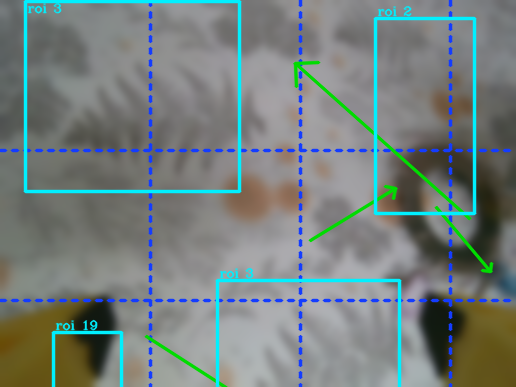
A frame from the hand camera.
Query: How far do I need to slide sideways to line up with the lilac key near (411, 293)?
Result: Right 13.5 centimeters
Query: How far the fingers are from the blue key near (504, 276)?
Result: 35.2 centimeters
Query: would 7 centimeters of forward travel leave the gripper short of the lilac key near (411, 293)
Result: Yes
